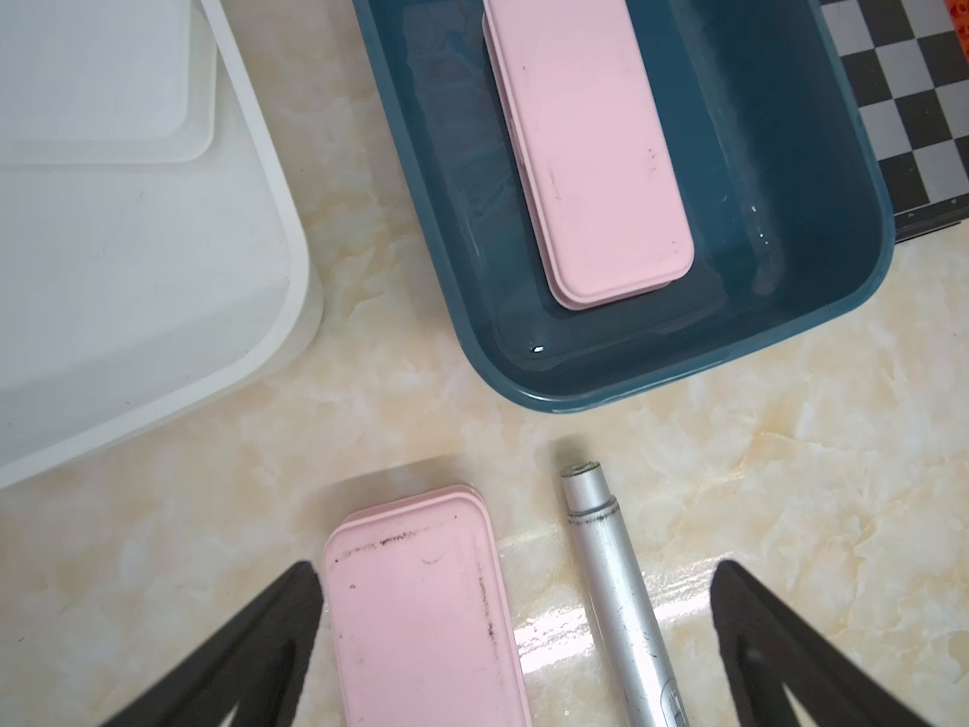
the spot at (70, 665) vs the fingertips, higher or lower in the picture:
Lower
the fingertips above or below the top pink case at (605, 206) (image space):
Below
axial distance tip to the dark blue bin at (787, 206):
0.218 m
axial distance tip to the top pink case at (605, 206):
0.183 m
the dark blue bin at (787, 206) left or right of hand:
Right
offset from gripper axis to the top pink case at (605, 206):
Right by 0.051 m; up by 0.054 m
